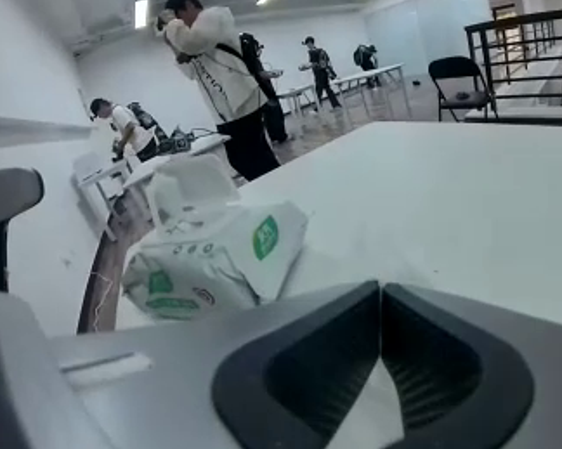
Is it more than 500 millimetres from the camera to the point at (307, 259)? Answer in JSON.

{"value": false}

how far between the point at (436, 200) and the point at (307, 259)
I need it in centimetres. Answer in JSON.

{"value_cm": 14.9}

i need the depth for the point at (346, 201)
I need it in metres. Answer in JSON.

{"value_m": 0.324}

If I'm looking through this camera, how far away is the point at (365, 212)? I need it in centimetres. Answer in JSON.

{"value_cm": 28.7}

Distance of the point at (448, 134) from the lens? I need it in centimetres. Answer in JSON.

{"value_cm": 36.3}

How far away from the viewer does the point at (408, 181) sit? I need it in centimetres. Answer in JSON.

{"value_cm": 30.1}

